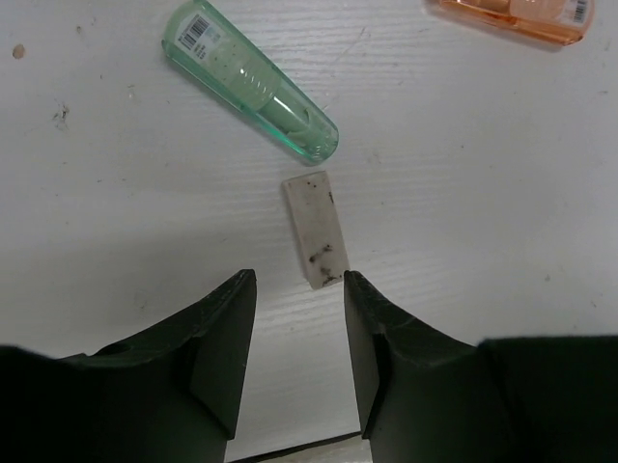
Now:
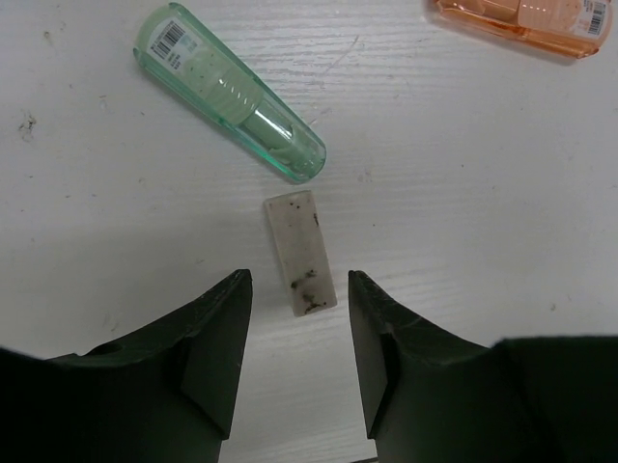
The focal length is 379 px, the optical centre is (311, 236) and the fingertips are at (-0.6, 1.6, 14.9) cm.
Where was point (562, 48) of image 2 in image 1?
[550, 36]
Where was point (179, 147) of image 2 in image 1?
[202, 132]
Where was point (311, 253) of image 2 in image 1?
[327, 229]
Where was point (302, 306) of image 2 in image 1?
[320, 279]
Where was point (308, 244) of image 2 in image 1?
[324, 221]
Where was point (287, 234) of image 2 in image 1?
[305, 212]
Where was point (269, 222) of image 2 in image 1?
[288, 201]
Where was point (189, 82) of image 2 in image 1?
[214, 71]
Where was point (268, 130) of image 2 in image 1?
[286, 115]
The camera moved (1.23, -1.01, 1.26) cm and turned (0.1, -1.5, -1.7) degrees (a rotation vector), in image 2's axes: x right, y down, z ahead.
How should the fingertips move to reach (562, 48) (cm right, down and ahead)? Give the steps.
Match in image 1: (550, 36)
Lens distortion: small
Without the rotation = (550, 36) rotated by (-0.1, 1.5, 1.7) degrees = (570, 41)
Disparity in x = 570 − 562 = 8 px, too small to triangulate
Estimated depth ≈ 17.1 cm
Right of the camera ≈ 11.5 cm
Down from the camera ≈ -8.6 cm
Offset = (right, down, depth) − fingertips = (11.5, -8.6, 17.1) − (-0.6, 1.6, 14.9) = (12.1, -10.2, 2.2) cm
Between the fingers? no
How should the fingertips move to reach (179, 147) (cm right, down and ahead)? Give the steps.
Match in image 1: (202, 132)
Lens distortion: small
Without the rotation = (202, 132) rotated by (-0.1, 1.5, 1.7) degrees = (216, 130)
Disparity in x = 216 − 179 = 37 px
Pixels from centre = 216 − 311 = -95 px
Depth = (focal length × move right − pixels from centre × move ahead) / disparity = (379 × 1.23 − (-95) × 1.26) / 37 = (466.17 − (-119.7)) / 37 = 585.87 / 37 = 15.8 cm
Right of the camera = (x − centre x) × depth / focal length = (179 − 311) × 15.8 / 379 = -5.5 cm
Down from the camera = (y − centre y) × depth / focal length = (147 − 236) × 15.8 / 379 = -3.7 cm
Offset = (right, down, depth) − fingertips = (-5.5, -3.7, 15.8) − (-0.6, 1.6, 14.9) = (-4.9, -5.3, 0.9) cm
Between the fingers? no
